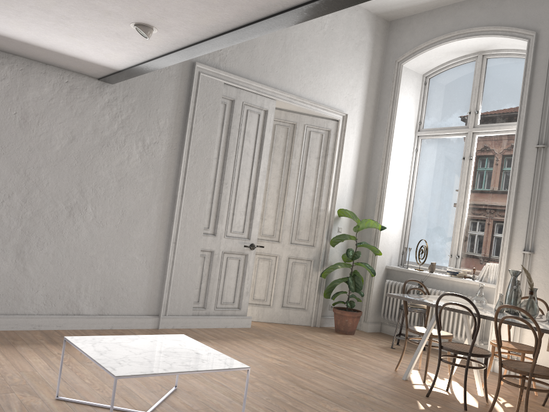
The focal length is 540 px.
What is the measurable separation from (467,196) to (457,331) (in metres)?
1.76

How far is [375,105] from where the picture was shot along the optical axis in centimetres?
781

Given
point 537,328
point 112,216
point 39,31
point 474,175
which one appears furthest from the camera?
point 474,175

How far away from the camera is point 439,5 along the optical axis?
716 cm

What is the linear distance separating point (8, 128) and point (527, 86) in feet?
17.6

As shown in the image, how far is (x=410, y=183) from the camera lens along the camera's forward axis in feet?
25.5

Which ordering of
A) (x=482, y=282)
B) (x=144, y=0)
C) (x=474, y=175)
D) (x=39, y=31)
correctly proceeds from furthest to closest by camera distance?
(x=474, y=175) → (x=482, y=282) → (x=39, y=31) → (x=144, y=0)

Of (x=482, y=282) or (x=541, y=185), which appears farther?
(x=482, y=282)

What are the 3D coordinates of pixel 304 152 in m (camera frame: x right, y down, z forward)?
(0.40, -0.71, 7.29)

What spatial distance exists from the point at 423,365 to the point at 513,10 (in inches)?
166

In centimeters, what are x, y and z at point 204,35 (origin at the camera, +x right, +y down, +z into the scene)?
(-47, -114, 368)

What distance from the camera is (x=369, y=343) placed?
21.6ft

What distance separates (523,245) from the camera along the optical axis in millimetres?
5863

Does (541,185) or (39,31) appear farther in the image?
(541,185)

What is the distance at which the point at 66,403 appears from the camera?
3.36 metres

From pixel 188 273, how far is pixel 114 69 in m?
2.35

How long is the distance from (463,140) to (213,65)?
11.3 feet

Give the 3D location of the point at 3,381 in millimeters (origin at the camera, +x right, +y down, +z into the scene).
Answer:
(-1800, 1162, 3607)

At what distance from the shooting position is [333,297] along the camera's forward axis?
281 inches

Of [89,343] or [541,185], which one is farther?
[541,185]

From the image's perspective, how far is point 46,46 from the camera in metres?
4.47

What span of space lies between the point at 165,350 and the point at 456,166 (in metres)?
5.17

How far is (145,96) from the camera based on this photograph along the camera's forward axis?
18.7 ft
